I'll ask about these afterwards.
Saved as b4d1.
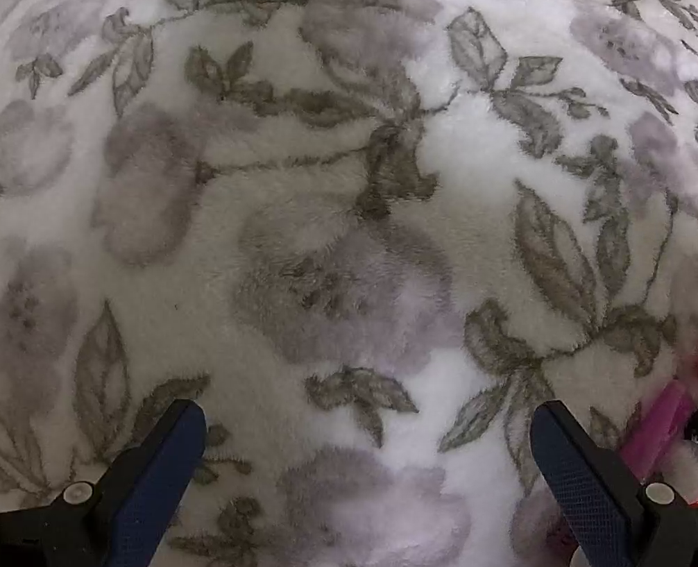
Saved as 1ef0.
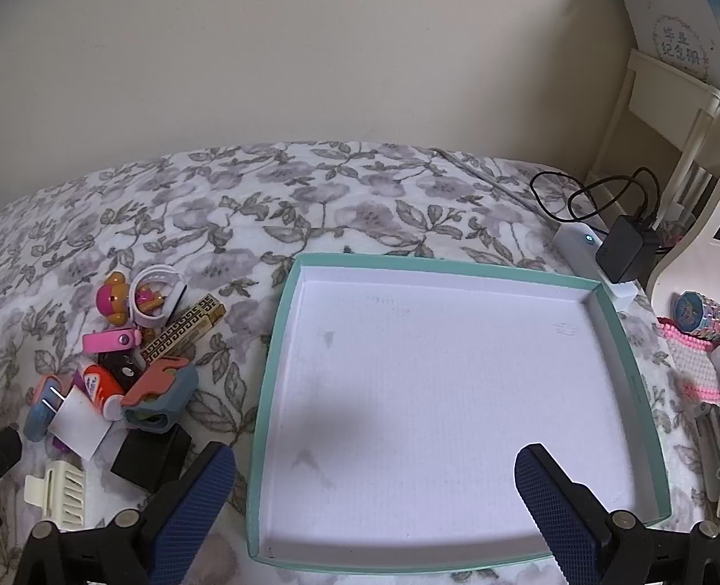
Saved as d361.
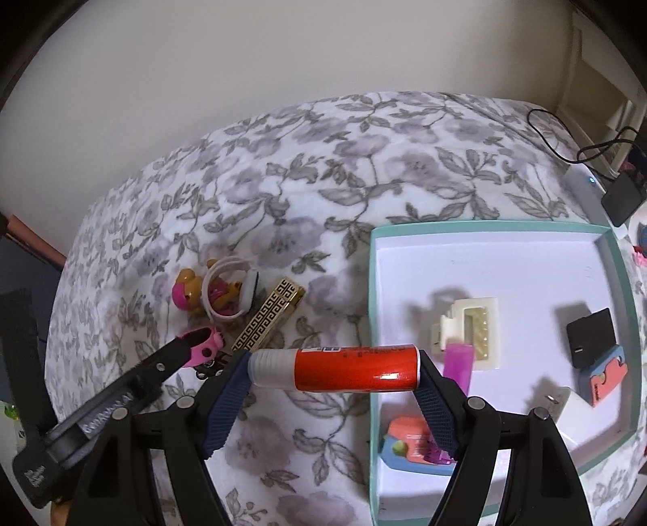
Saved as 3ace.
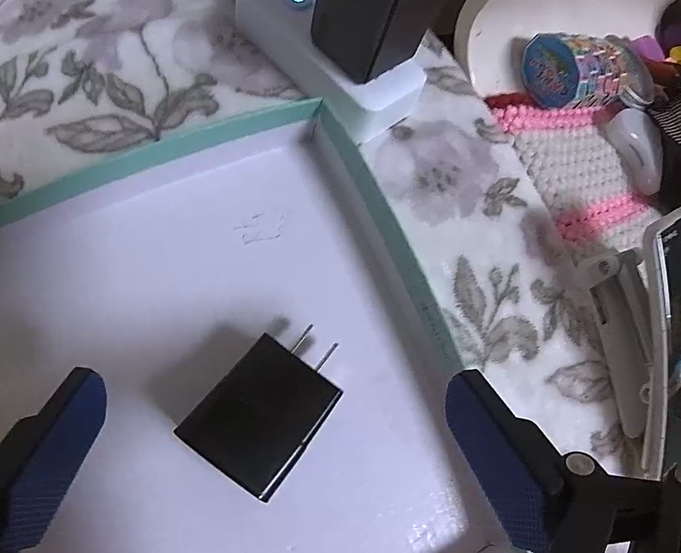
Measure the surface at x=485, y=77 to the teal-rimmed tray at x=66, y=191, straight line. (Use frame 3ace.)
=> approx. 0.261 meters
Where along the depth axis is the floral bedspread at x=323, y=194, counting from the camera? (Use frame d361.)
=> approx. 0.249 meters
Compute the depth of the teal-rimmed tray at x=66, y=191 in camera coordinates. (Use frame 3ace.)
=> approx. 0.159 meters
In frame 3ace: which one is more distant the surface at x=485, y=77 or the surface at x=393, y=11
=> the surface at x=485, y=77
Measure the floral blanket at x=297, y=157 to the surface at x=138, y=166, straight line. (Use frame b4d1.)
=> approx. 0.060 meters
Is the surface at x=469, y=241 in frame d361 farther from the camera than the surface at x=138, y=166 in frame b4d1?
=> yes
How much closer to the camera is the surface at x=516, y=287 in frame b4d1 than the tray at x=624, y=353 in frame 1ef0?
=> 0.102 meters
